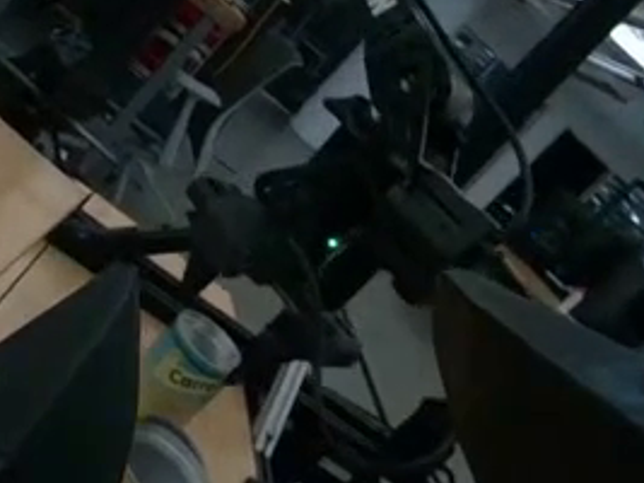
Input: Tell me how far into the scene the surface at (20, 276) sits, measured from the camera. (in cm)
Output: The camera is 67.4 centimeters from the surface at (20, 276).
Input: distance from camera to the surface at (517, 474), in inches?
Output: The camera is 3.5 inches from the surface at (517, 474).
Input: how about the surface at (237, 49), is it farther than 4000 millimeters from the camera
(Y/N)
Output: N
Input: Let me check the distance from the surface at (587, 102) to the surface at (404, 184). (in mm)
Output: The distance is about 4522 millimeters.
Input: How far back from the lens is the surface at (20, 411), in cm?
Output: The depth is 6.3 centimeters.
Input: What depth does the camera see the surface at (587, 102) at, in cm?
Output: 473.0 centimeters, roughly.
